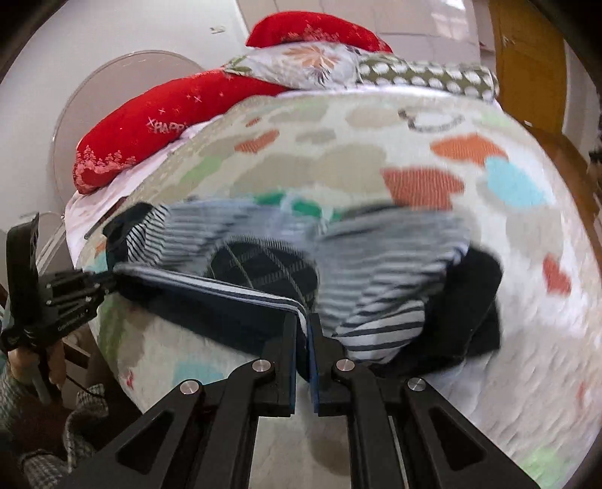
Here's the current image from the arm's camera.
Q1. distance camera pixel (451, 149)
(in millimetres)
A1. Roughly 225 millimetres

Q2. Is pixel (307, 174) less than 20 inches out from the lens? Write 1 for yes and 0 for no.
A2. 1

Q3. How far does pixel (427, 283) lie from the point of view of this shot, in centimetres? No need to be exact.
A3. Roughly 10 centimetres

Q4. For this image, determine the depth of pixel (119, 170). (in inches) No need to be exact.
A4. Roughly 26 inches

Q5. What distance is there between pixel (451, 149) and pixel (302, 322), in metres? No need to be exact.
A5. Roughly 0.28 metres

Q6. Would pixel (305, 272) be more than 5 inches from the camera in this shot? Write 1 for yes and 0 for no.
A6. 1

